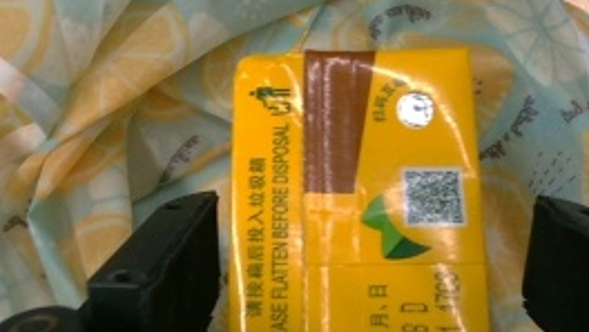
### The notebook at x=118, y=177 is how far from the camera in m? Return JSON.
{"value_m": null}

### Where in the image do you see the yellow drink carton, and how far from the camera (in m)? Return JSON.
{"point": [367, 243], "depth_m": 0.073}

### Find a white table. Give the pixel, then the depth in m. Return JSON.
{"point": null, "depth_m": null}

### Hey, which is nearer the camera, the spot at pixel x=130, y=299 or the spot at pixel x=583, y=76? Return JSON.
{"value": "spot at pixel x=130, y=299"}

